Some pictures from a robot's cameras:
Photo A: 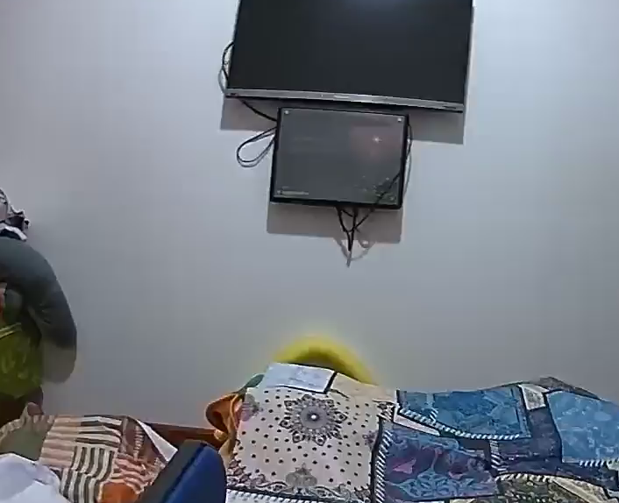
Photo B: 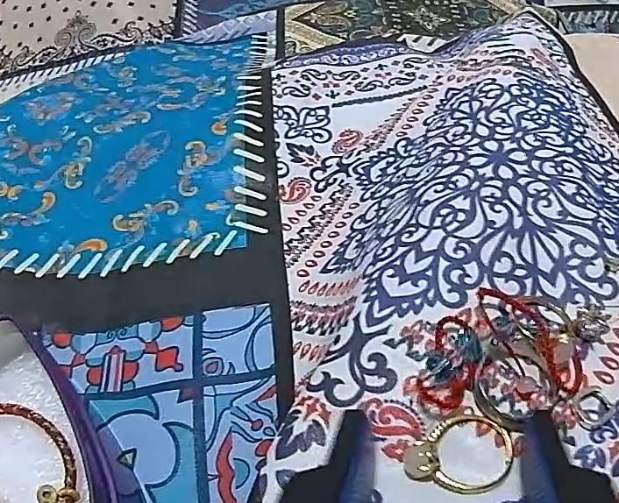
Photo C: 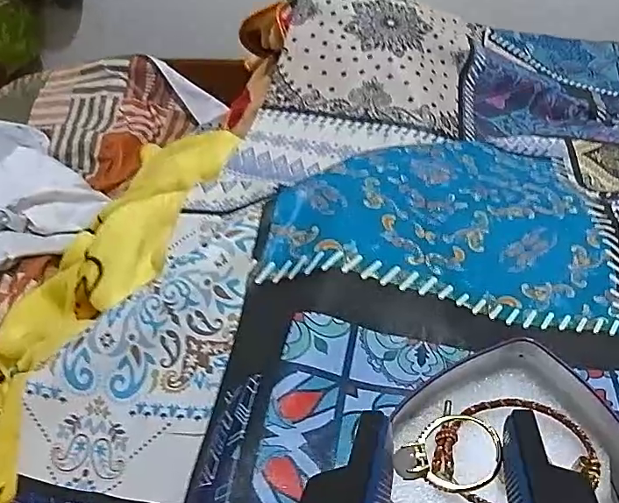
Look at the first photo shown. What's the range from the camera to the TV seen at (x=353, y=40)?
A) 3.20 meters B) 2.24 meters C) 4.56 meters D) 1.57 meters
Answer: D
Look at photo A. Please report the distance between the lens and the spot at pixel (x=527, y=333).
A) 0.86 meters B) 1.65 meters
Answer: B
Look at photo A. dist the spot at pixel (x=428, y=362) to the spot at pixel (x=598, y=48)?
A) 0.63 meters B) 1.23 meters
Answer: B
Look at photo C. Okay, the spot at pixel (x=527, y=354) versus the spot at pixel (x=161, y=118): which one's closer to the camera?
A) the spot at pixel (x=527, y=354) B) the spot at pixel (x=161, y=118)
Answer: A
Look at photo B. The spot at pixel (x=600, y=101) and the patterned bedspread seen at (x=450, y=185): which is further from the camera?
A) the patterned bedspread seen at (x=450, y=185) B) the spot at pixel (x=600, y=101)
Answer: B
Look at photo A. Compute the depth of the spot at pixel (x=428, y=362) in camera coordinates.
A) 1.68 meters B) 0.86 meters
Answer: A
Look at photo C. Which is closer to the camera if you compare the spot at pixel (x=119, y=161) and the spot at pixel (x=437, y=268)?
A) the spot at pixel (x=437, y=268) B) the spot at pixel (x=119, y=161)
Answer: A
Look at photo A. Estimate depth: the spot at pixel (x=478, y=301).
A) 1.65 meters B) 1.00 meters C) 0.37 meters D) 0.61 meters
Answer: A
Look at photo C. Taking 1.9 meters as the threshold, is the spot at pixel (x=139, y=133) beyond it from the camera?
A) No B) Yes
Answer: A
